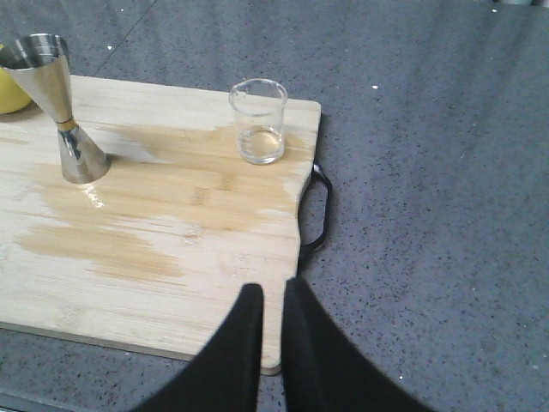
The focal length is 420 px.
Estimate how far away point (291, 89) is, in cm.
48.5
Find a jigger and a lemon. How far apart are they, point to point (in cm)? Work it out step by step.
Jigger: pixel (35, 59), depth ≈ 29.8 cm
Lemon: pixel (14, 99), depth ≈ 40.0 cm
Gap in the image plane ≈ 7.9 cm
Depth gap = 40.0 − 29.8 = 10.2 cm
Total distance = √(gap in the image plane² + depth gap²) = √(7.9² + 10.2²) = 12.9 cm
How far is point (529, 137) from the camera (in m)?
0.43
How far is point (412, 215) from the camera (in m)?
0.37
